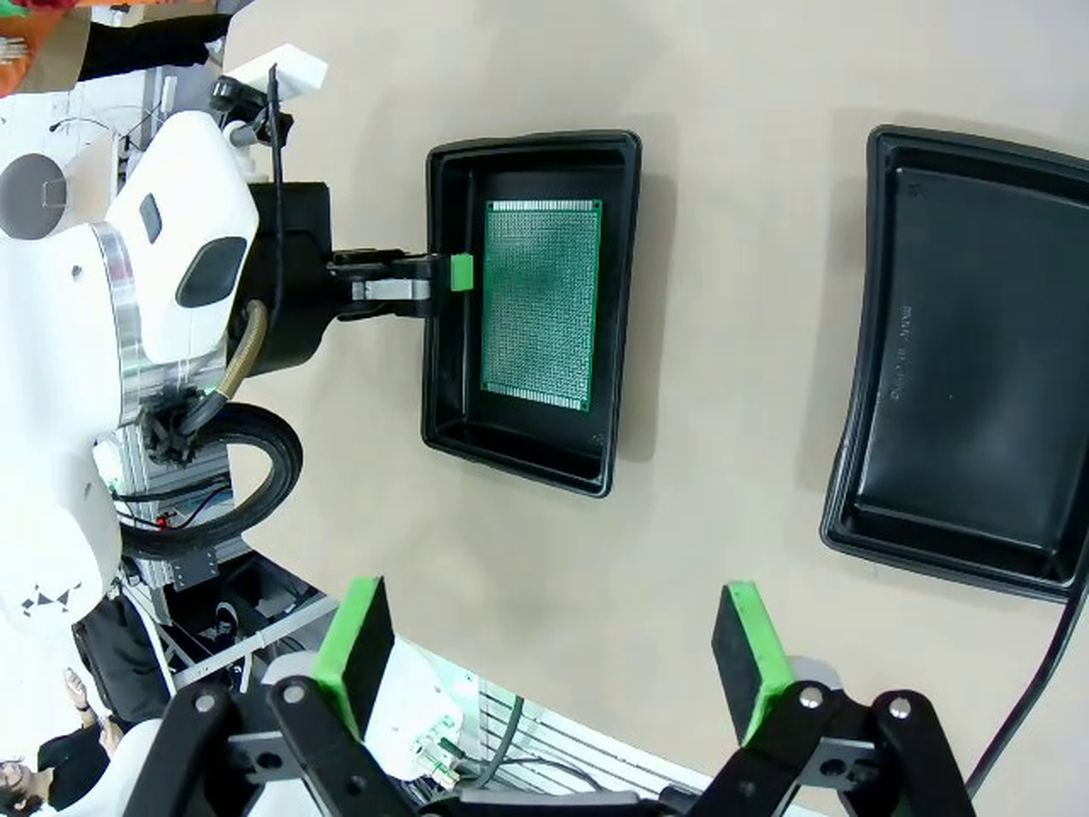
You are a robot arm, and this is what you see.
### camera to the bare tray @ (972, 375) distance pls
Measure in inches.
9.1 inches.

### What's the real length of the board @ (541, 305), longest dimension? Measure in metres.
Looks like 0.120 metres.

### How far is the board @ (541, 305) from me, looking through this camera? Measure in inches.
Approximately 13.9 inches.

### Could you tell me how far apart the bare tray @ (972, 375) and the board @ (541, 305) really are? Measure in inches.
9.4 inches

